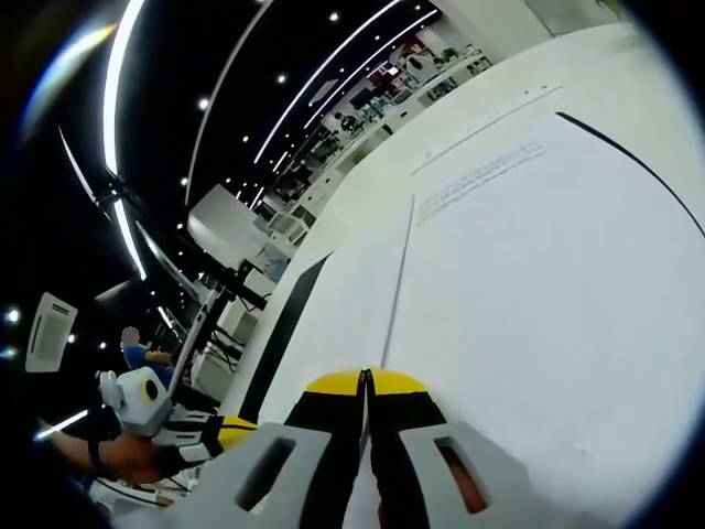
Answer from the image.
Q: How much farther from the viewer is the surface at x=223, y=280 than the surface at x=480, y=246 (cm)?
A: approximately 41.8 centimetres
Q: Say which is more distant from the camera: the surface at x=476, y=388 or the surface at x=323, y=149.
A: the surface at x=323, y=149
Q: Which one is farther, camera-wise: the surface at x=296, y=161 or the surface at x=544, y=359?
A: the surface at x=296, y=161
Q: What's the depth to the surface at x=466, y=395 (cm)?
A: approximately 7.8 centimetres
